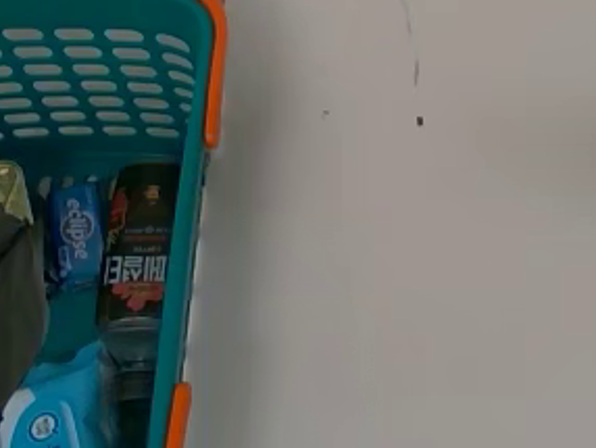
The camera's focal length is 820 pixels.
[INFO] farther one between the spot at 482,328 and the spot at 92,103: spot at 92,103
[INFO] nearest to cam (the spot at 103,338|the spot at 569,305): spot at 569,305
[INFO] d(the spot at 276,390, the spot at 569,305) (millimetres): 167
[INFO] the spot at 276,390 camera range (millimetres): 444
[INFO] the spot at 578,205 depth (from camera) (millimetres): 464
